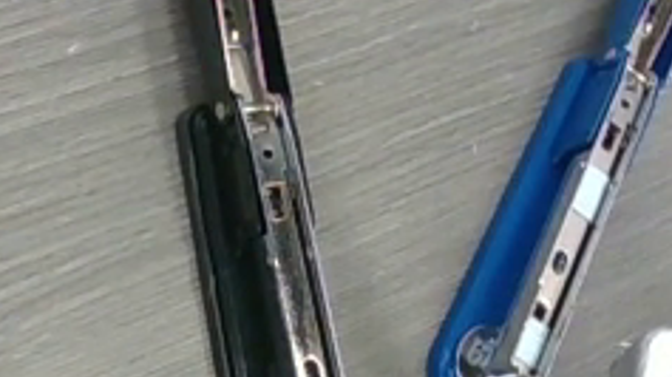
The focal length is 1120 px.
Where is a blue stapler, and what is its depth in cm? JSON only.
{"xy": [508, 316], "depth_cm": 38.8}
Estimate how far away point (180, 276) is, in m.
0.367
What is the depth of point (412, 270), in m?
0.400
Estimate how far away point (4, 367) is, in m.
0.343
